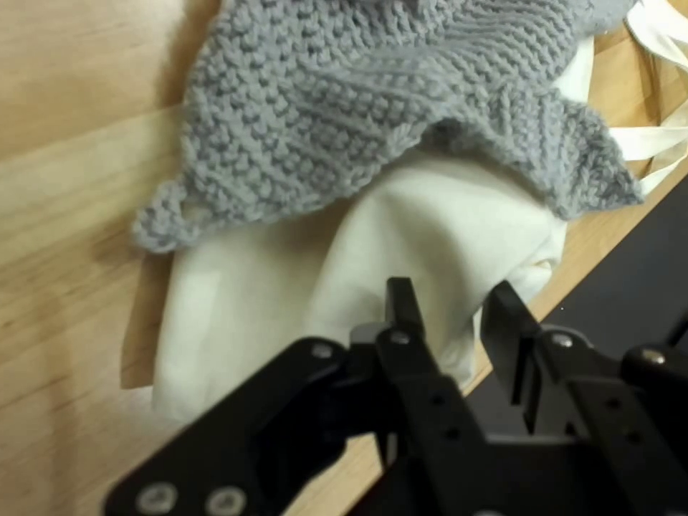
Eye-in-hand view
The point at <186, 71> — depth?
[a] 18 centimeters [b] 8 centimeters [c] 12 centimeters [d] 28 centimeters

a

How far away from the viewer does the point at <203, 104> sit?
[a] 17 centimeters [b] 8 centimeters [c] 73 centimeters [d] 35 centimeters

a

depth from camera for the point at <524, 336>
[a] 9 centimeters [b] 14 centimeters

b

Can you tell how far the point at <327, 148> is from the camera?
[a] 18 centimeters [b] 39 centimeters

a

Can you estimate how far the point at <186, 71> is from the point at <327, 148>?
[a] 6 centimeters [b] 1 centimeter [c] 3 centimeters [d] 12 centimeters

a

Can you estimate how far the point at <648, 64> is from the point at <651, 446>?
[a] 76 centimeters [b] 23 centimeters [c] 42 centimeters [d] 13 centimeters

c

